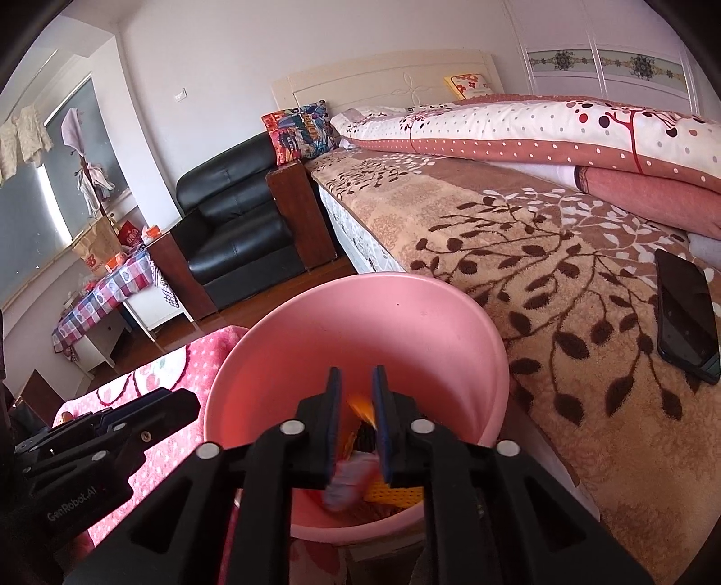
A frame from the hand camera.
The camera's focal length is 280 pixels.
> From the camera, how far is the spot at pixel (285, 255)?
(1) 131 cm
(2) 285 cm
1
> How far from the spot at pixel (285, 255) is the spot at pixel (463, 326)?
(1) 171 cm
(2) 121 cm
2
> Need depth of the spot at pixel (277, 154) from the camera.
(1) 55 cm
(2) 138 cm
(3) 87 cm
2
